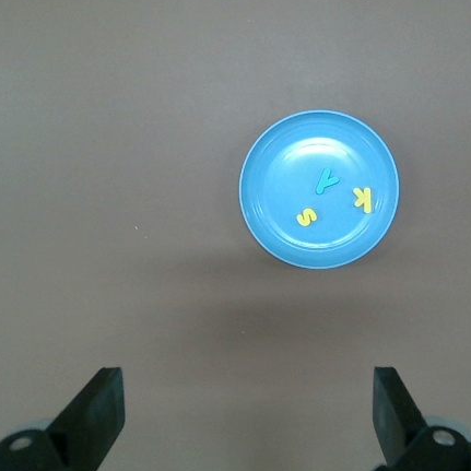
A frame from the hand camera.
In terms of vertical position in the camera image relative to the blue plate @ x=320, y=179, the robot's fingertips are further down.
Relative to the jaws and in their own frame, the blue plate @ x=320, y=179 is 7 centimeters right, 8 centimeters up and 38 centimeters forward.
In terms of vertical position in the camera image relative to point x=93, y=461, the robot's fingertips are further up.
